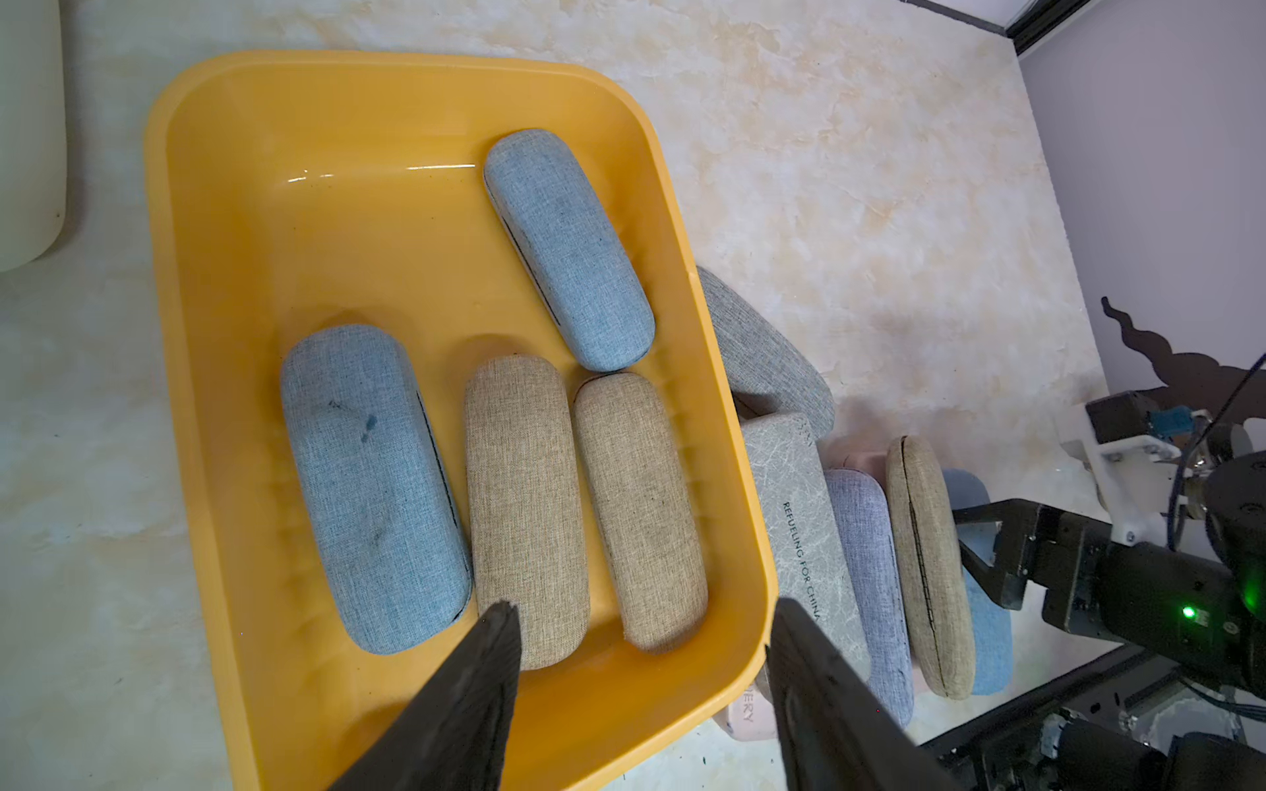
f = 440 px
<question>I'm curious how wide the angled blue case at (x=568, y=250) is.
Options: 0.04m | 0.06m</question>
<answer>0.06m</answer>
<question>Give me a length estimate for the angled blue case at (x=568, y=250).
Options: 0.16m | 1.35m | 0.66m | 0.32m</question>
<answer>0.16m</answer>
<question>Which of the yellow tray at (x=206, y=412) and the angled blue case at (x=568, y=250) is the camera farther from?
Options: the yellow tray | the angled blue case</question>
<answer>the angled blue case</answer>
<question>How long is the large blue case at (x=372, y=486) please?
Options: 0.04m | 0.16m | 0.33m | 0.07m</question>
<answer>0.16m</answer>
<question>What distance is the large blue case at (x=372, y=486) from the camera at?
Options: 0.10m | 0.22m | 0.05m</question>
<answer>0.22m</answer>
